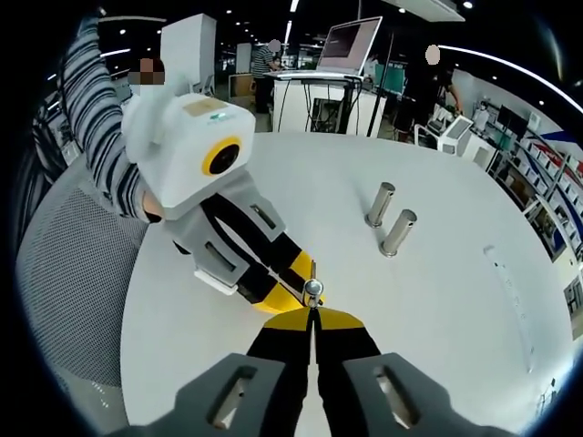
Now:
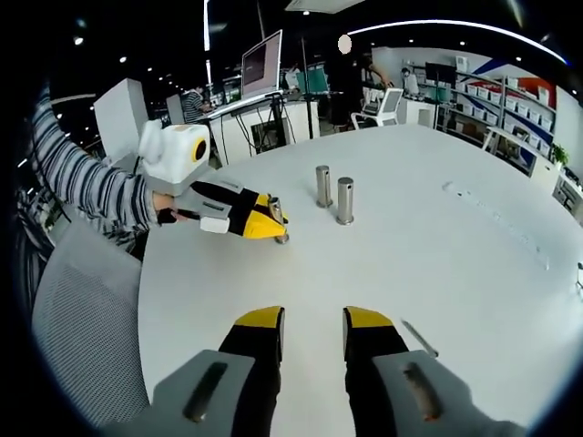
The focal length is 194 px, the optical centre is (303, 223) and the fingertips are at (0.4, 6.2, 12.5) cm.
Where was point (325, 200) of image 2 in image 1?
[375, 219]
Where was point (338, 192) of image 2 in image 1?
[396, 221]
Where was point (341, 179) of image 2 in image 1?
[405, 211]
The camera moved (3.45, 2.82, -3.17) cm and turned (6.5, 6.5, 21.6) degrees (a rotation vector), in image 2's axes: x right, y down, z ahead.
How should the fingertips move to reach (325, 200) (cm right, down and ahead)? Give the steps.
In image 1: (375, 219)
Lens distortion: too large to triangulate
Depth by eye ≈ 29.6 cm
Right of the camera ≈ 3.5 cm
Down from the camera ≈ -3.4 cm
From the fingertips = (right, down, depth) - fingertips = (3.5, -3.4, 29.6) - (0.4, 6.2, 12.5) = (3.1, -9.6, 17.1) cm
If I closed now, would that point be between the fingertips? no
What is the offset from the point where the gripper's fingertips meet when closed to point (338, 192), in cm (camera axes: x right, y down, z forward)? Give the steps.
In image 1: (396, 221)
Lens distortion: too large to triangulate
Depth by eye ≈ 24.6 cm
Right of the camera = (x - centre x) · depth / focal length = (338 - 303) · 24.6 / 194 = 4.4 cm
Down from the camera = (y - centre y) · depth / focal length = (192 - 223) · 24.6 / 194 = -3.9 cm
From the fingertips = (right, down, depth) - fingertips = (4.4, -3.9, 24.6) - (0.4, 6.2, 12.5) = (4.0, -10.1, 12.1) cm
If I closed now, would that point be between the fingertips? no
